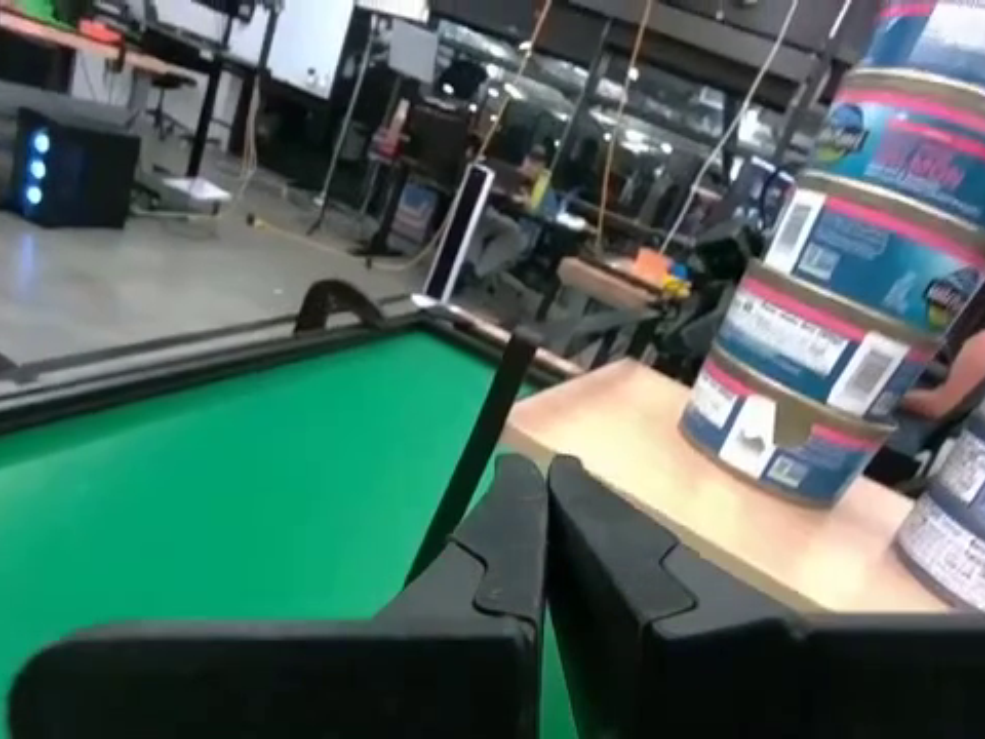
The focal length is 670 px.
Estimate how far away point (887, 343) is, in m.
0.25
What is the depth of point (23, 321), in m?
2.24
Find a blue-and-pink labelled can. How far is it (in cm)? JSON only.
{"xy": [891, 255], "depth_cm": 24.5}
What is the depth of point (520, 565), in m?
0.07
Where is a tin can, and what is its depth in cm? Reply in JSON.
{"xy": [924, 136], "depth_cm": 24.0}
